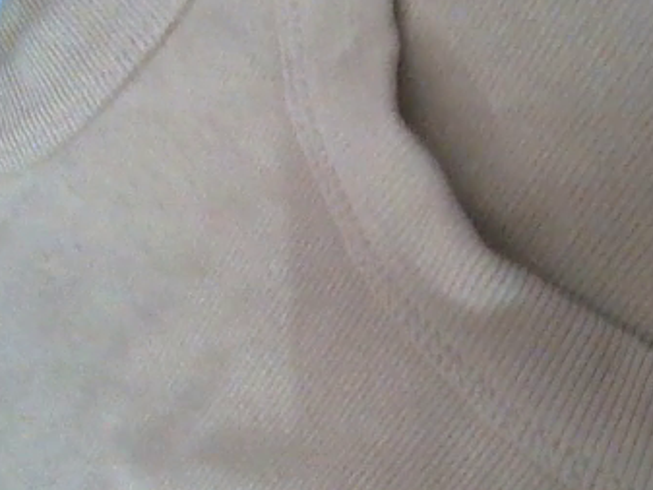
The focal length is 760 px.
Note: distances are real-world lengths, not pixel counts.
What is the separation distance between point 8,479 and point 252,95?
119 millimetres

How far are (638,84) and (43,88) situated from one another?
0.139 m

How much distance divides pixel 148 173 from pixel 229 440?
0.197 ft

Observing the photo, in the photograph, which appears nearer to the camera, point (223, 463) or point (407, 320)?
point (407, 320)

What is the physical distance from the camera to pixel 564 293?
11.9cm

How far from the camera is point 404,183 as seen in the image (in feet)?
0.443

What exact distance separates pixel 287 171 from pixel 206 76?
0.029m

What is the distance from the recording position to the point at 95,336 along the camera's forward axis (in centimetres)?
18.0

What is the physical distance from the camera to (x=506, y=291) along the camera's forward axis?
124 mm

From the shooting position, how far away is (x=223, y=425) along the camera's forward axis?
6.24 inches

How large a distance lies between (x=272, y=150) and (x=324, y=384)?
47mm

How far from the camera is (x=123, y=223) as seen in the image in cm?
17.5

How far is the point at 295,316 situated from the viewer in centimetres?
14.8

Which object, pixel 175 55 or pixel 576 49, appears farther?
pixel 175 55

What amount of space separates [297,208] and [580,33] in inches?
2.41

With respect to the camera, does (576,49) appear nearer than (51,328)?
Yes

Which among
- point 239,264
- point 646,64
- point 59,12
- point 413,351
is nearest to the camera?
point 646,64

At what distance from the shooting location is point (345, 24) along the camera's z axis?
0.142 m

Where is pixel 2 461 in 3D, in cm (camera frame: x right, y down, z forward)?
(-8.2, 5.5, 19.9)

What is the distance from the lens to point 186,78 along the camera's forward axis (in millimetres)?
164

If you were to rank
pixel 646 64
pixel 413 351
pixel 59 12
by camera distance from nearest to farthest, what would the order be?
pixel 646 64
pixel 413 351
pixel 59 12

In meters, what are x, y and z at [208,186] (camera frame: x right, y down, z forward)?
(-0.024, -0.012, 0.160)

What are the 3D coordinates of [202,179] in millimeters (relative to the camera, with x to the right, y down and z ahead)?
(-25, -14, 161)
